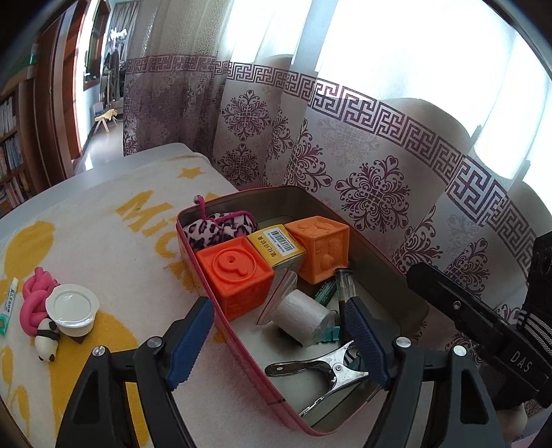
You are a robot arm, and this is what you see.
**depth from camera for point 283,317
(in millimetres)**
Estimated at 169 millimetres.

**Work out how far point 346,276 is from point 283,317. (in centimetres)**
Roughly 9.1 centimetres in a straight line.

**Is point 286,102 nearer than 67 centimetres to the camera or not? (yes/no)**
Yes

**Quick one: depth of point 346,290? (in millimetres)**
That's 214 millimetres.

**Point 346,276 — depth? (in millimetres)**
Depth: 222 millimetres.

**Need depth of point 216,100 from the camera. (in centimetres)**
Somewhere near 50.3 centimetres.

